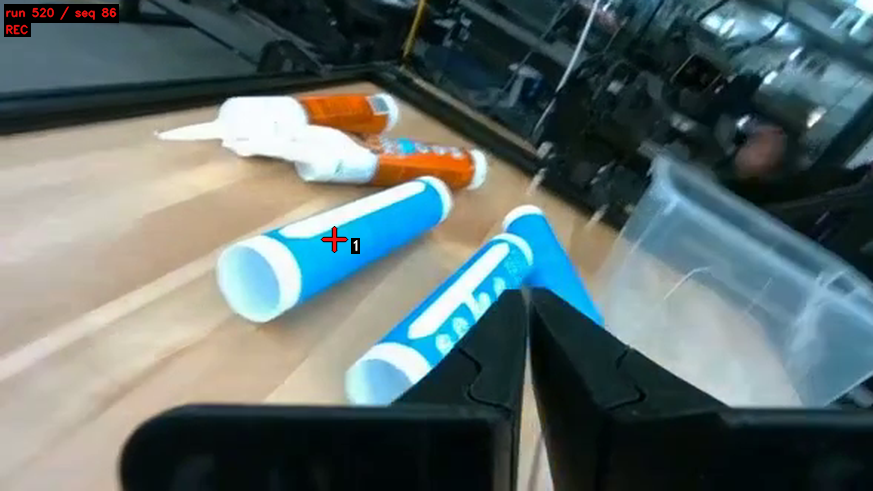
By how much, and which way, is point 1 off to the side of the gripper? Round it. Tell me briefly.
Probably 10 centimetres to the left.
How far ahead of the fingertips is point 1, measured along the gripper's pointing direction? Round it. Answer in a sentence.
I'd say 18 centimetres.
